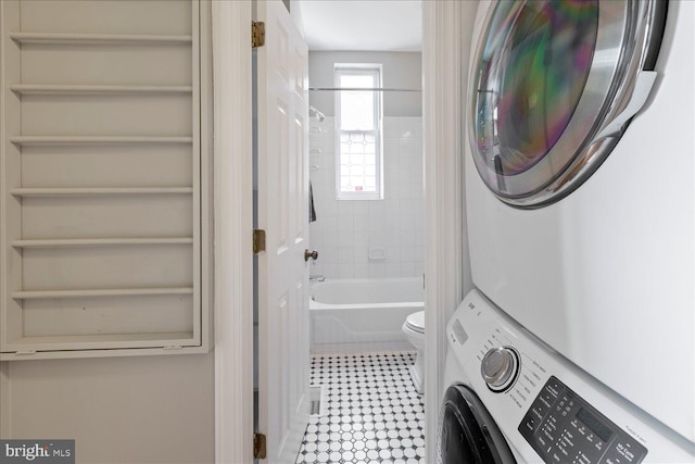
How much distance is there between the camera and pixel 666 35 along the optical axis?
1.35 ft

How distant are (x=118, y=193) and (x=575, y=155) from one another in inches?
47.7

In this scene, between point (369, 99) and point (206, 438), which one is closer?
point (206, 438)

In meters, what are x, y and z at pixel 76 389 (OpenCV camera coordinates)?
(-0.85, 0.50, 1.19)

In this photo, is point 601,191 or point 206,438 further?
point 206,438

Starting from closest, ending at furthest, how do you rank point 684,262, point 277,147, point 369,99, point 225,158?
point 684,262 → point 225,158 → point 277,147 → point 369,99

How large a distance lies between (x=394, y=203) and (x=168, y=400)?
2698 mm

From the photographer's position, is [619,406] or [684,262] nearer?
[684,262]

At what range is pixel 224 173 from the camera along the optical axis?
1.18 m

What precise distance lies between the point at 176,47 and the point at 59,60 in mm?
351

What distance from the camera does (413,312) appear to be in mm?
2852

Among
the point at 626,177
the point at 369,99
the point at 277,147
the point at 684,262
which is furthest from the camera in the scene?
the point at 369,99

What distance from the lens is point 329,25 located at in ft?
10.1

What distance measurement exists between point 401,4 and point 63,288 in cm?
277

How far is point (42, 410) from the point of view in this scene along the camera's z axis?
46.4 inches

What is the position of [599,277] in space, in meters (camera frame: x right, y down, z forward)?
(0.33, 0.06, 0.49)

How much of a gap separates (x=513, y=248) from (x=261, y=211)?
2.73ft

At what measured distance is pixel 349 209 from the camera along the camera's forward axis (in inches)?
139

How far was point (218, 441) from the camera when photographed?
1.21 m

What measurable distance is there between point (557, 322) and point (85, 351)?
4.07 ft

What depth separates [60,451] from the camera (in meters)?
1.18

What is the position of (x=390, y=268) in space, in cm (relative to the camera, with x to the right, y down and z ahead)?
(41, 35, 359)

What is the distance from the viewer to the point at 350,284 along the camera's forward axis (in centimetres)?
352
